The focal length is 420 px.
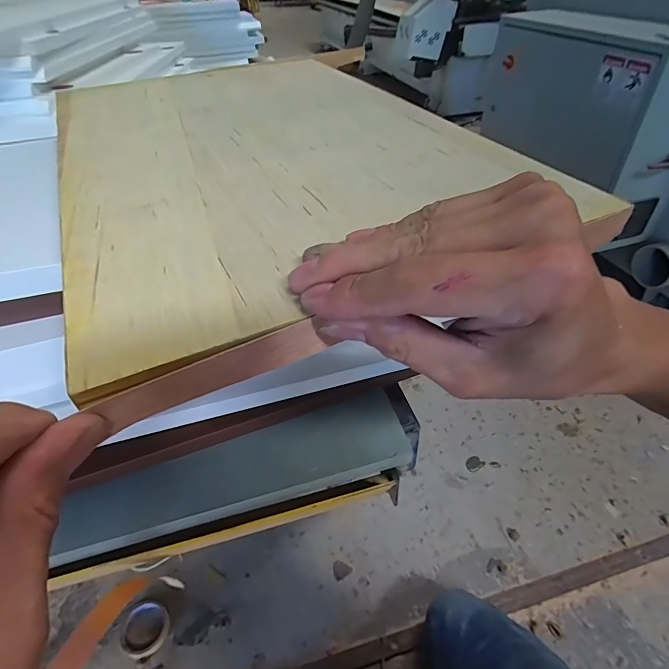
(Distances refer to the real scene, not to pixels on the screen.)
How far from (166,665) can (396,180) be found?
35.60 inches

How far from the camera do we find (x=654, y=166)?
118.0 cm

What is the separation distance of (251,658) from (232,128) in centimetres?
86.1

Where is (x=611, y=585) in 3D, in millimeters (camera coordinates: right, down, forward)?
(531, 480, 798)

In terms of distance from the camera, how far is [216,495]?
0.36m

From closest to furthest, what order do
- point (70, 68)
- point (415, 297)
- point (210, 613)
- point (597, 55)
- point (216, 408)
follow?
point (415, 297), point (216, 408), point (70, 68), point (210, 613), point (597, 55)

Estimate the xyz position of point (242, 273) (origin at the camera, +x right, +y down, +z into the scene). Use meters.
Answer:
(-0.042, -0.028, 0.192)

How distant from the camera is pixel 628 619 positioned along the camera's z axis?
759 millimetres

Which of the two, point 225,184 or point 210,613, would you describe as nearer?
point 225,184

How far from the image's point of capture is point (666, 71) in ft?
3.80

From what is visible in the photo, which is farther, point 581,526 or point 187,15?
point 187,15

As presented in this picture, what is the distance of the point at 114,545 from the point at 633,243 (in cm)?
143.4

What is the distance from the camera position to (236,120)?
34.5 cm

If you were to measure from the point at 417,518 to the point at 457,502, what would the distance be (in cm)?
9.9

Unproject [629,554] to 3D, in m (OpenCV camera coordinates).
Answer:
(0.591, 0.441, 0.835)

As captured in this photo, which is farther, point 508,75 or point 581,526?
point 508,75

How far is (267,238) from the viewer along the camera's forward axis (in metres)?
0.21

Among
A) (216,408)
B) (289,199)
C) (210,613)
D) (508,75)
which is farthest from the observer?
(508,75)

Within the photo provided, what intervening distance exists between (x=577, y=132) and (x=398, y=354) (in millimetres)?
1514

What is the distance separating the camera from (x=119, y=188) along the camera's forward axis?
0.26 m

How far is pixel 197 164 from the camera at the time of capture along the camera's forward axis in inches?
11.11

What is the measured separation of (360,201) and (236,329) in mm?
118

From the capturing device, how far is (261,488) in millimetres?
365
